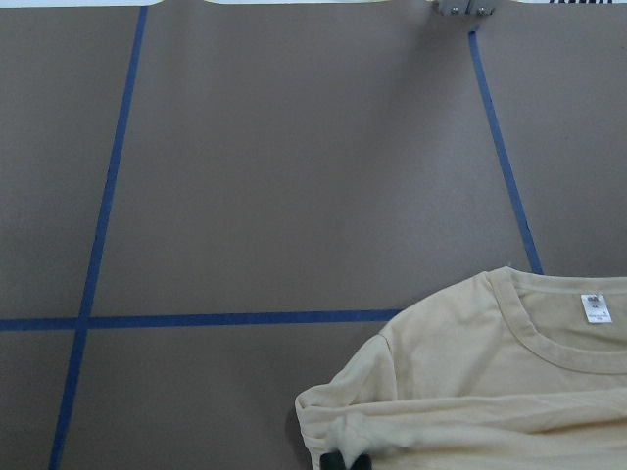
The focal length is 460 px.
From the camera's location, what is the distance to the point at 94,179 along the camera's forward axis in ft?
1.481

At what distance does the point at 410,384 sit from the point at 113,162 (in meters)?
0.355

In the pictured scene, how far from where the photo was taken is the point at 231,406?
358 millimetres

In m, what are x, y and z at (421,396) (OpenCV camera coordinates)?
(0.086, 0.126, 0.362)

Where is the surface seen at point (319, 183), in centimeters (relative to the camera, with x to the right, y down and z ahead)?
(0.6, -5.4, 45.2)

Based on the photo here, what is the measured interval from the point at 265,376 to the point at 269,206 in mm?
160

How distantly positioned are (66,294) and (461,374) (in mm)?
343

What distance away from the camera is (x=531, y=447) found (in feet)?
1.099

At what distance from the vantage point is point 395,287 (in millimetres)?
405

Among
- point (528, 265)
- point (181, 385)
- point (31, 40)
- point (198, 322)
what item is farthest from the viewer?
point (31, 40)

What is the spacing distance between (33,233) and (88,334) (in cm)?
12.0

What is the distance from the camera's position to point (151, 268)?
0.409m

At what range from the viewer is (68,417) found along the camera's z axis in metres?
0.352

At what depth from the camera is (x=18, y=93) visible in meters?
0.501

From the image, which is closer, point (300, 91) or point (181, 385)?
point (181, 385)

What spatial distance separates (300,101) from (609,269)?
0.347 m

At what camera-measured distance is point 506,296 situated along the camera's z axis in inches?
15.51

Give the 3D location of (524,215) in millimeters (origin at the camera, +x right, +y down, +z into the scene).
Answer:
(203, -21, 438)

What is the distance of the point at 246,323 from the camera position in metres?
0.388

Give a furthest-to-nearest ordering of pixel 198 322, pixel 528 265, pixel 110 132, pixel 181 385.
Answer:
1. pixel 110 132
2. pixel 528 265
3. pixel 198 322
4. pixel 181 385

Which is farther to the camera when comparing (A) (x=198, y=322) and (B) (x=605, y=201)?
(B) (x=605, y=201)

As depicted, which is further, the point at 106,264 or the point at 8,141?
the point at 8,141

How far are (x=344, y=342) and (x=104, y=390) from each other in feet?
0.643
